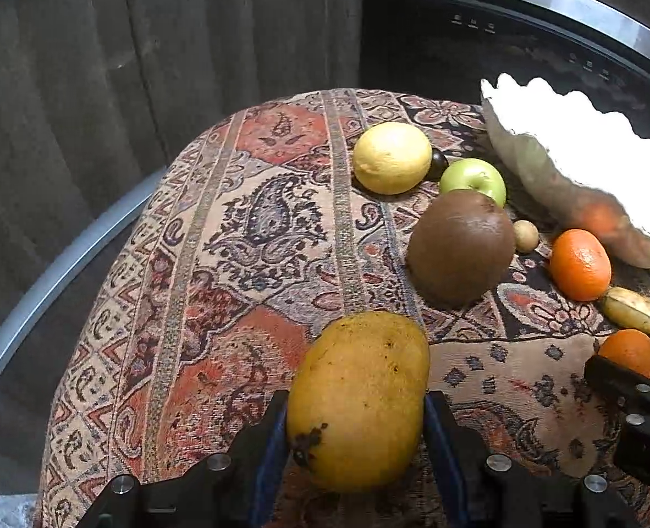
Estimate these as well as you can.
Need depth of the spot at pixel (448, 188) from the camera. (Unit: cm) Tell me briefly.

Roughly 21.0 cm from the viewpoint.

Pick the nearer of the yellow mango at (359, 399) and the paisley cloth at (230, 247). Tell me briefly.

The yellow mango.

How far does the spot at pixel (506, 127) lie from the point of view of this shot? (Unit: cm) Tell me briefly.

The camera is 21.7 cm from the spot at pixel (506, 127).

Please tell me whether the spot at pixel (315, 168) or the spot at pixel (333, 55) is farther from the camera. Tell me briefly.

I'd go with the spot at pixel (333, 55).

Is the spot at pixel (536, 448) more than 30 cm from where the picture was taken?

No.

